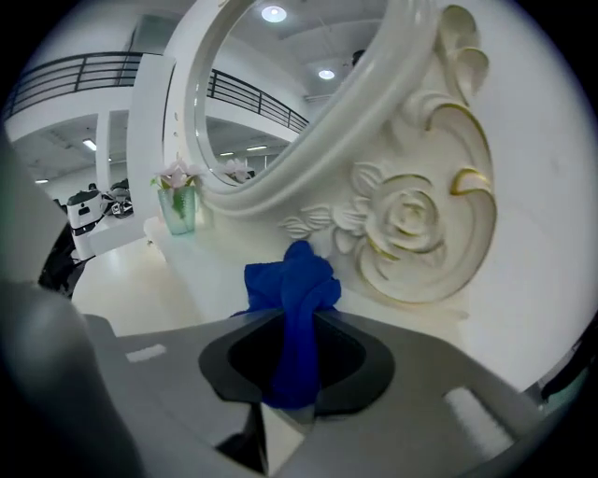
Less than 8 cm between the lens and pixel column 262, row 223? no
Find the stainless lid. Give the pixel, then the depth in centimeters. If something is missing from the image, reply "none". none
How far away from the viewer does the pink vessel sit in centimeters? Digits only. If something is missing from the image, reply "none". none
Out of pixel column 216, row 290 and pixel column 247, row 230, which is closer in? pixel column 216, row 290
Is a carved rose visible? yes
